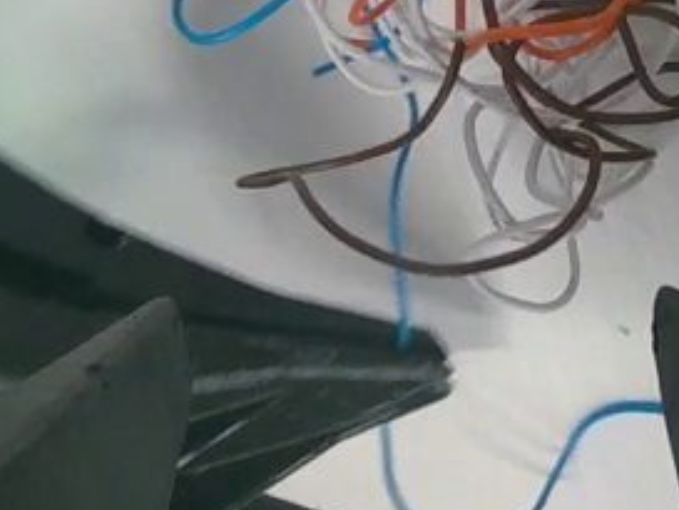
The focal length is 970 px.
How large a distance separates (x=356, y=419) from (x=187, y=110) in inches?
4.69

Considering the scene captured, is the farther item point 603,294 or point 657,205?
point 603,294

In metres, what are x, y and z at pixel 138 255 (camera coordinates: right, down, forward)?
(-0.040, 0.000, 0.200)

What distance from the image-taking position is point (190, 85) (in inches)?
11.32

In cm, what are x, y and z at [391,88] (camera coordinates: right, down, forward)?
(1.2, -3.8, 21.8)

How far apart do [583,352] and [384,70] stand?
0.077 metres

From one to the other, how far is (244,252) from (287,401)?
10.2 cm

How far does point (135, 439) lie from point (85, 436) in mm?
18

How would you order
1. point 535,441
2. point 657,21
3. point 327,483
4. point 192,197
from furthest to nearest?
point 327,483, point 192,197, point 535,441, point 657,21

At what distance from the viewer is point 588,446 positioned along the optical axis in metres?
0.227

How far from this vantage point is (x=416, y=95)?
0.216 m

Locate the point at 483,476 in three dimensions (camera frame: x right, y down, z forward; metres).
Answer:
(0.039, 0.060, 0.264)

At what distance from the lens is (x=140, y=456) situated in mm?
126

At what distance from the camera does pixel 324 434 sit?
224 millimetres

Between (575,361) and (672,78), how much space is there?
0.076 m

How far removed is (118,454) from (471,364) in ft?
0.464

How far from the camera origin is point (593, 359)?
21.2 cm

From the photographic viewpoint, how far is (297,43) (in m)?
0.241

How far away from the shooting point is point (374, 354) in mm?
210

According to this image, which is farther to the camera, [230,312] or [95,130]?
[95,130]

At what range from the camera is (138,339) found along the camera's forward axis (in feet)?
0.418

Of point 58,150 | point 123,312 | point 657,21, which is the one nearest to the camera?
point 657,21
